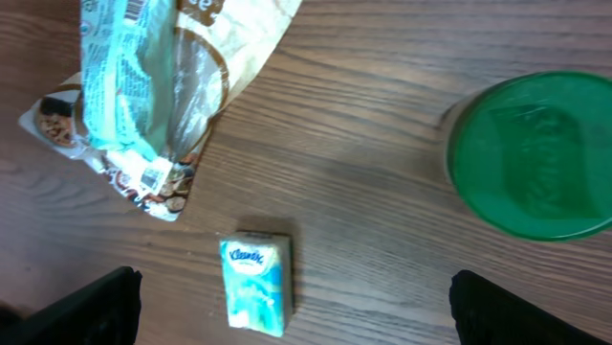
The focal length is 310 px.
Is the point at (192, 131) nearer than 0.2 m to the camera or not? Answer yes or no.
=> No.
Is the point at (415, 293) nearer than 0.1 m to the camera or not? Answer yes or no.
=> No.
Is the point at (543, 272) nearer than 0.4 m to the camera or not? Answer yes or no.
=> Yes.
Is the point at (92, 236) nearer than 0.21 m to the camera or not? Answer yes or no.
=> No.
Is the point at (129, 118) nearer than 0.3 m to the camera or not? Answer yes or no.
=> Yes.
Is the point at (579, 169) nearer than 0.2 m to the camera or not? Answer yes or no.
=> Yes.
